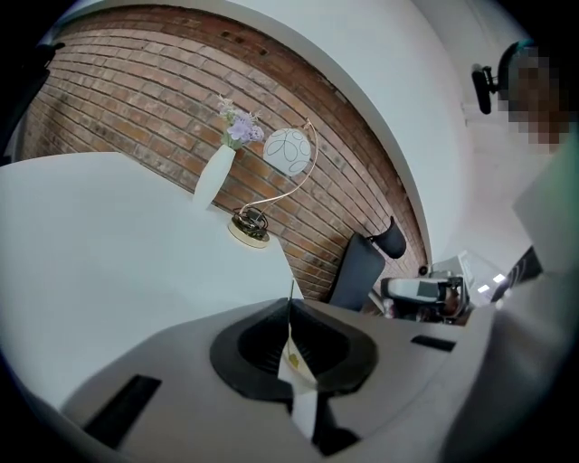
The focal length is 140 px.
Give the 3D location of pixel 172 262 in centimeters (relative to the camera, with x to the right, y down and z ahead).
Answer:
(-20.5, 5.5, 19.3)

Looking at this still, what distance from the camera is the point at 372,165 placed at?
621 mm

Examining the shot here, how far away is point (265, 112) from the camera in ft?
1.348

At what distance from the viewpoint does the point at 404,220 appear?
2.940 feet

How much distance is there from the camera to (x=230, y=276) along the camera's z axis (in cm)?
26.3

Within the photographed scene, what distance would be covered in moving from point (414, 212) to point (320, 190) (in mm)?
843

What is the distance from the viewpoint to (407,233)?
0.989 metres

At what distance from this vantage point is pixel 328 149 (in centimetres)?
53.4

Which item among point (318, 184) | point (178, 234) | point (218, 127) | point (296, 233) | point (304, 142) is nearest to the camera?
point (178, 234)

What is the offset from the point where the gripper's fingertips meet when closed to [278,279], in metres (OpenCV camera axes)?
(-0.039, 0.078, 0.245)

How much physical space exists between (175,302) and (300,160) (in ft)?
1.276

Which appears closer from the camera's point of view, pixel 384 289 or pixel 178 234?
pixel 384 289

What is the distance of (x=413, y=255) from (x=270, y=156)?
1.761m

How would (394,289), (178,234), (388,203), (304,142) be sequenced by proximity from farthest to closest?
(388,203) > (304,142) > (178,234) > (394,289)

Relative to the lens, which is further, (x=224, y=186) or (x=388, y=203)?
(x=388, y=203)

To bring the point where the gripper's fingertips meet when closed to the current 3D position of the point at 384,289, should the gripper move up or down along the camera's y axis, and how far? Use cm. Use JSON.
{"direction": "down", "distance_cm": 2.1}

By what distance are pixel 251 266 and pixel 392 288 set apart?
299mm

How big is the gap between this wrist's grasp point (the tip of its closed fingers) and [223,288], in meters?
0.182

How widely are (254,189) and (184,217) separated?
0.933 feet

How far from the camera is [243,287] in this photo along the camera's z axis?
0.261 metres

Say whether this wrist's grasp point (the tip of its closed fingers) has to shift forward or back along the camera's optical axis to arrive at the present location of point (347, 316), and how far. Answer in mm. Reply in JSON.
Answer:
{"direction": "back", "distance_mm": 33}

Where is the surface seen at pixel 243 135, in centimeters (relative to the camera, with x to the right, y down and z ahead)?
(-12.4, -26.0, 31.5)

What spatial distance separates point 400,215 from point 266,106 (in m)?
1.080

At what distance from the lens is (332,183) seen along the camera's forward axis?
0.606 metres

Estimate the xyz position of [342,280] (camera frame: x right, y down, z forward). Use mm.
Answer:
(273, 258, 661)

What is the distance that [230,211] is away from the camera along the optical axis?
1.731 feet

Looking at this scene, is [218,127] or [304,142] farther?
[218,127]
